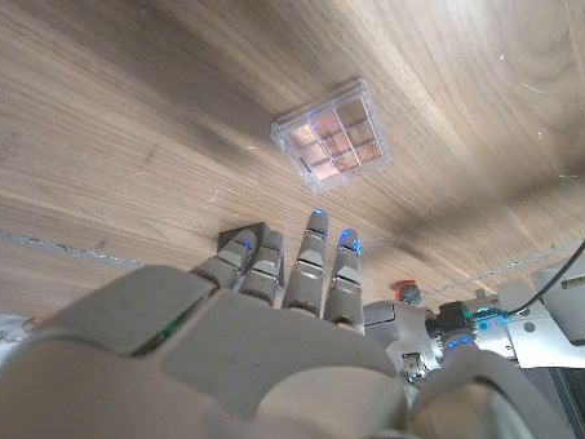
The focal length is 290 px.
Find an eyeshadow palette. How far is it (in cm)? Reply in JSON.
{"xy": [328, 132], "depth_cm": 20.8}
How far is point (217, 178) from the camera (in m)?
0.245
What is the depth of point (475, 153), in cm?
24.8
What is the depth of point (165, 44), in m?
0.157
